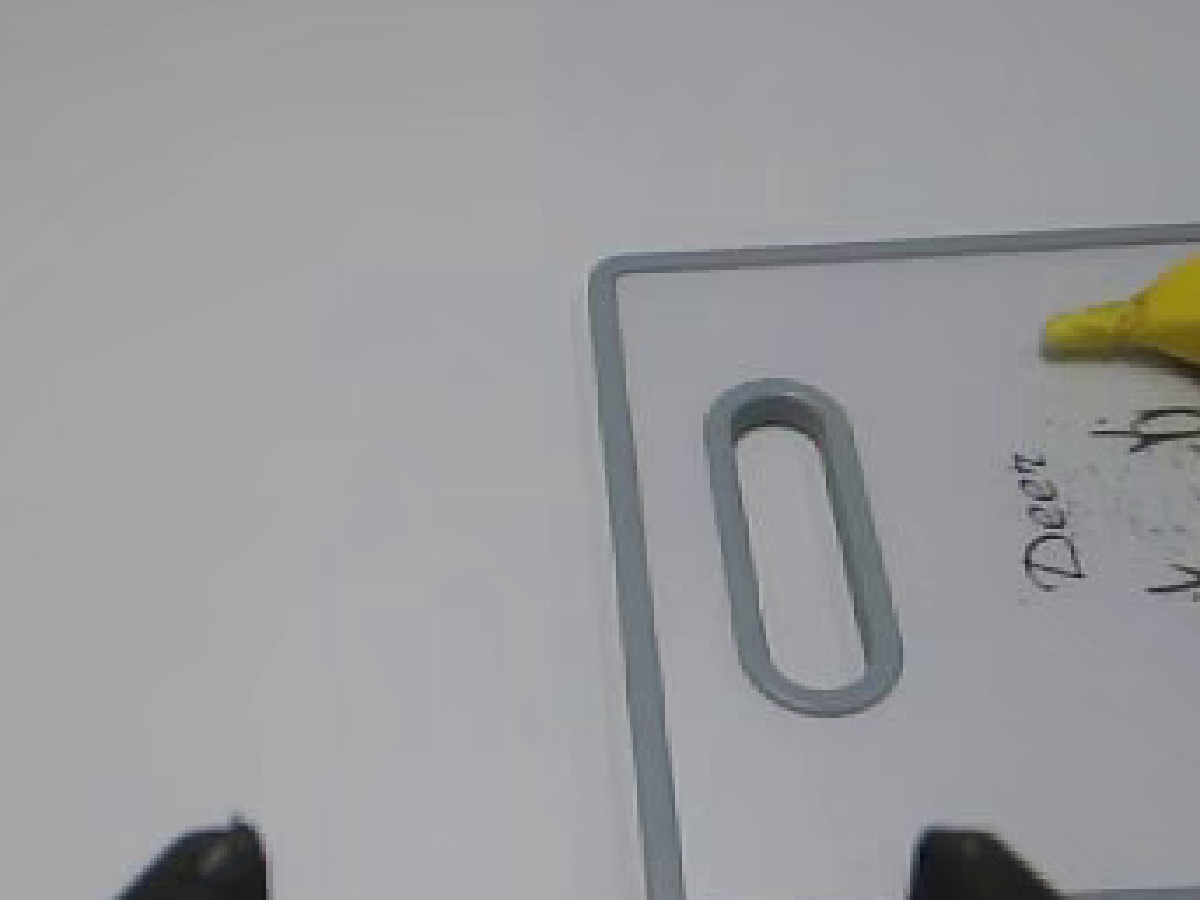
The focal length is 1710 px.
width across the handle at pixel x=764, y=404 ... 4.0cm.
